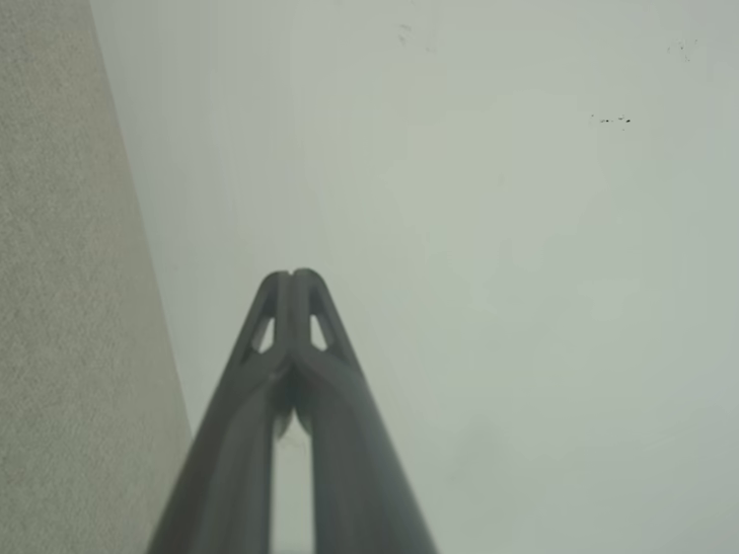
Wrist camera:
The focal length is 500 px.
**Question:** the wall at [580, 205] vs the surface at [89, 121], which is further away
**Answer:** the wall at [580, 205]

**Question:** At what distance from the camera does the surface at [681, 35] appear (mm)?
**Answer:** 523 mm

**Question:** Can you tell how far the surface at [636, 458] is from the camera (mm)?
**Answer:** 952 mm

**Question:** Depth to the surface at [624, 215], please. Measure in mm.
**Answer:** 652 mm

**Question:** whats closer to the camera the surface at [151, 415] or the surface at [493, 241]
**Answer:** the surface at [151, 415]

**Question:** Give me the depth of the surface at [609, 438]. Measure in mm.
**Answer:** 921 mm

